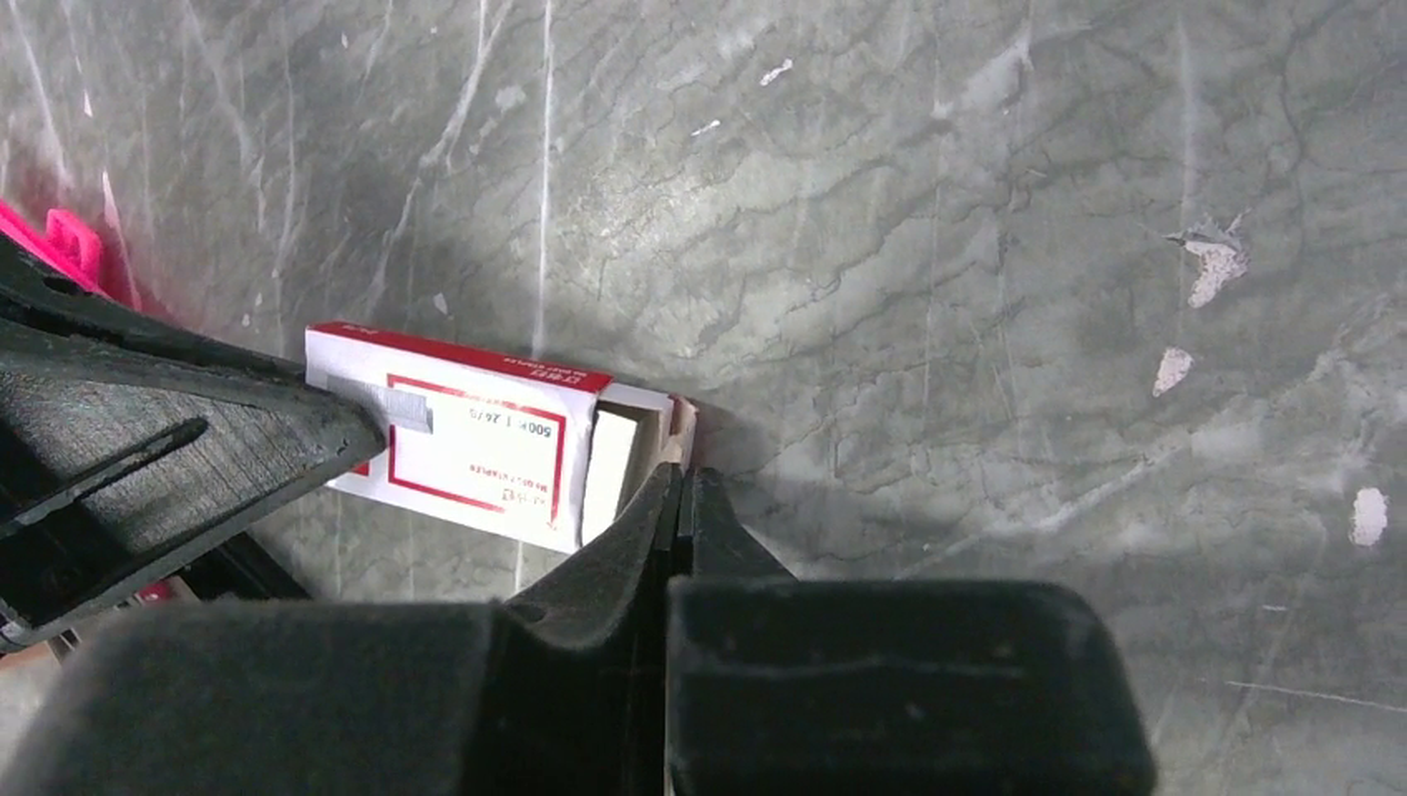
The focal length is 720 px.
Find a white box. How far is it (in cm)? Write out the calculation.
Pixel: (485, 465)
Edge pixels: (471, 526), (506, 355)
Span in pixels = √((506 - 471)² + (526 - 355)²) = 175 px
Physical span ≈ 4.0 cm
Distance = focal length · physical span / span in pixels = 720 · 4.0 / 175 = 16.5 cm
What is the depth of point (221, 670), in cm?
3.2
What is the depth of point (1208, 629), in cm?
11.2
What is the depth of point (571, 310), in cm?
16.5
